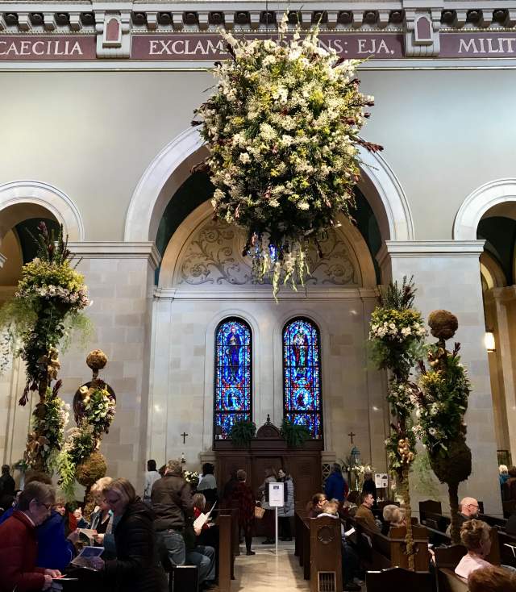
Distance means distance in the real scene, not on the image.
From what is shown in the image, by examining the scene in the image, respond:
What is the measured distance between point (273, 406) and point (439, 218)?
21.0 feet

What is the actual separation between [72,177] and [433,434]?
798 cm

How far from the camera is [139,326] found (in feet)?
33.8

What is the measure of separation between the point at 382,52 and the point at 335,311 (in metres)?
6.43

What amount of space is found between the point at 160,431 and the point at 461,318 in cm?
772

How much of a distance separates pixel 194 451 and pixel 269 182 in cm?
1083

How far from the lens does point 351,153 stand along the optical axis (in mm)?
5043

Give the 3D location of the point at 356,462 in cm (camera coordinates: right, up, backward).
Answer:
(227, -383, -1393)

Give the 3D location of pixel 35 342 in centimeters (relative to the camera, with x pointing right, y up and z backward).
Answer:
(-248, -52, -675)

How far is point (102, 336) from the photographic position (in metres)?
10.2

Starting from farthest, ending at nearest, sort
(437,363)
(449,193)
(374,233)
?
(374,233) → (449,193) → (437,363)

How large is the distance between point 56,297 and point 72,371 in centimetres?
367

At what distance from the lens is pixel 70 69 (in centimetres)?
1158

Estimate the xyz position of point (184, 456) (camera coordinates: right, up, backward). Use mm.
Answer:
(-1747, -3809, -14352)

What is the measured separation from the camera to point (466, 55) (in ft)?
38.2

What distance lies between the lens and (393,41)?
11.7 metres

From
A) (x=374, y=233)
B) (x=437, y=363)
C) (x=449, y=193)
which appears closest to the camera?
(x=437, y=363)

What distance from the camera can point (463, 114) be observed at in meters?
11.4

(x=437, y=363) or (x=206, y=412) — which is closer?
(x=437, y=363)

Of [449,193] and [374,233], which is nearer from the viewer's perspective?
[449,193]

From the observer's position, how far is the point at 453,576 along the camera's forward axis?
4082mm

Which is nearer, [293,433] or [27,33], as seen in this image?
[27,33]

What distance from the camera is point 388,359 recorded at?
7.32 meters
